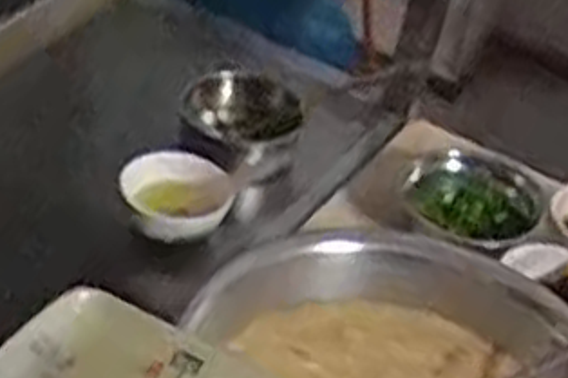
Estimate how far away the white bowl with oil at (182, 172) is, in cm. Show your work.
Edge pixels: (122, 198), (232, 198)
Actual size ~ 10.8 cm
Size in pixels = 232 - 122 = 110 px
Focal length ~ 1180 px
Depth = focal length * actual size / size in pixels = 1180 * 10.8 / 110 = 115.9 cm
